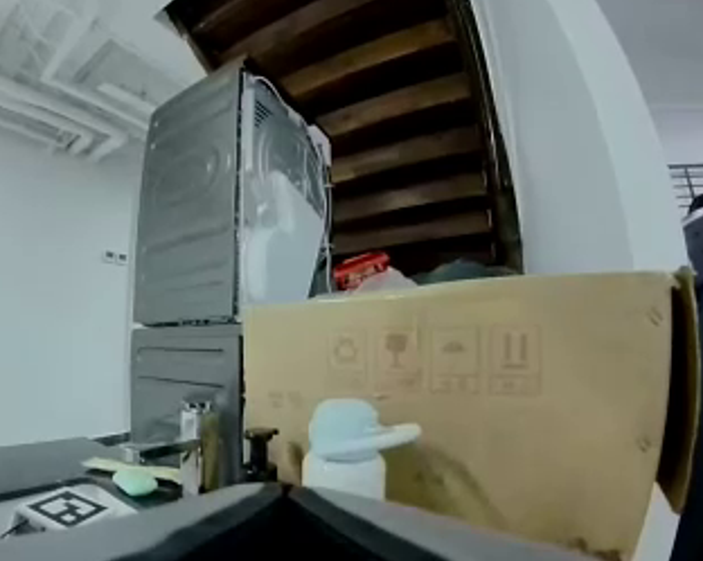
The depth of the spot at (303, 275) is 107.4 cm.
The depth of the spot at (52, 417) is 171.3 cm.
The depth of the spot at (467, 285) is 36.6 cm.
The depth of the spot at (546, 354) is 33.1 cm.
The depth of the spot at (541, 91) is 94.3 cm.
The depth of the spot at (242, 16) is 149.0 cm.
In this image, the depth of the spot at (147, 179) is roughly 110.3 cm.
